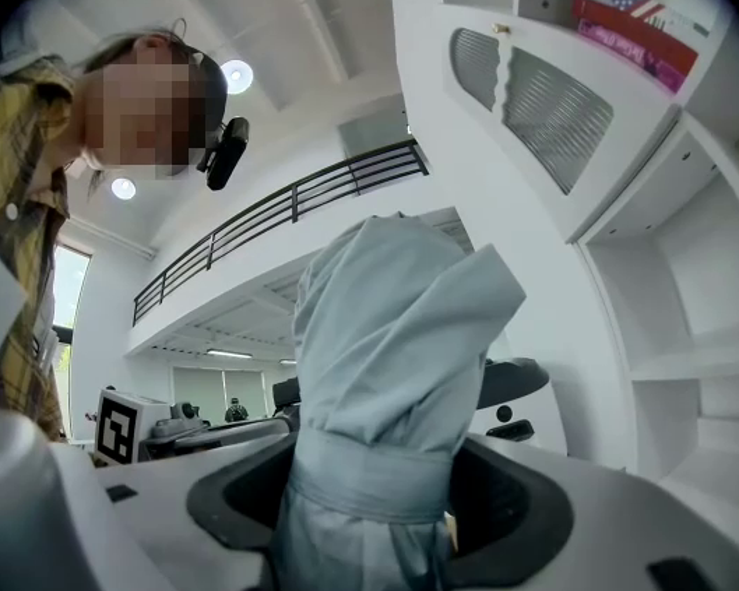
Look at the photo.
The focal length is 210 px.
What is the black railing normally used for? Keeping people from falling
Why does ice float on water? Ice floats because it is less dense than liquid water.
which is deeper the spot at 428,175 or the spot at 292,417 the spot at 428,175
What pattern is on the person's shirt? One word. Plaid
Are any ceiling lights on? Yes, round ceiling lights are glowing at the upper left.
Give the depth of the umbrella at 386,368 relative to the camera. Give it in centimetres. roughly 7.1 cm
